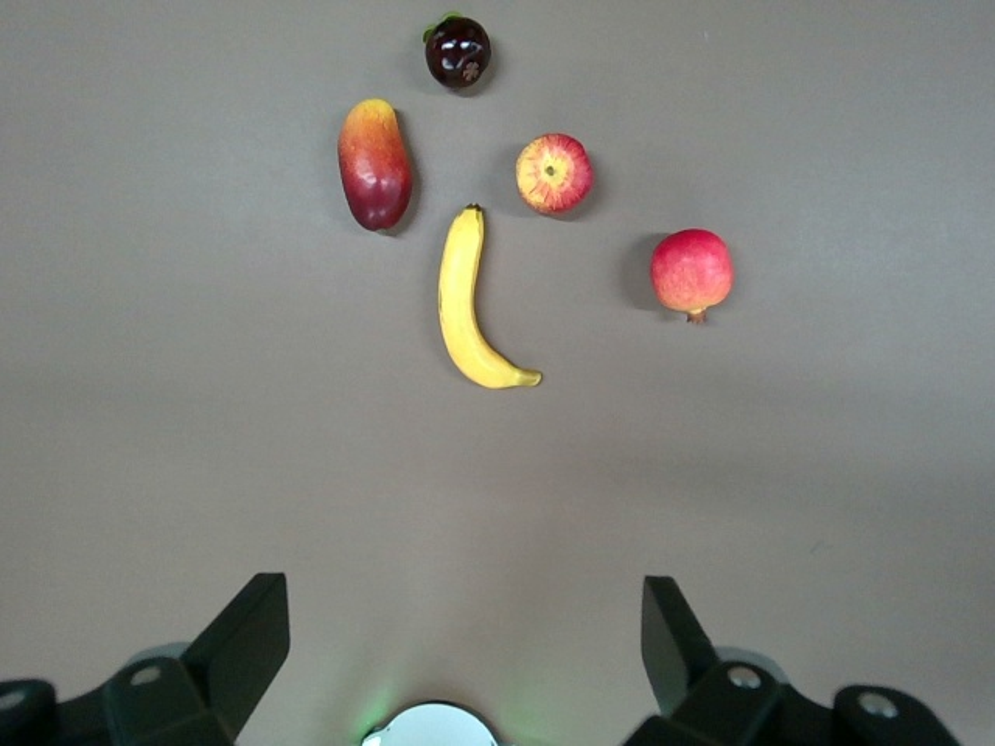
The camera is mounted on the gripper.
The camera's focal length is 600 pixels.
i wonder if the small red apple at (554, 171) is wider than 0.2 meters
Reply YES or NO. NO
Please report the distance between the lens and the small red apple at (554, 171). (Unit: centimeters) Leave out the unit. 54
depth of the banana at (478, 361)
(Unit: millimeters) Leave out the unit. 609
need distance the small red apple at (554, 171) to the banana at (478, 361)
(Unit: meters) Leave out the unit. 0.20
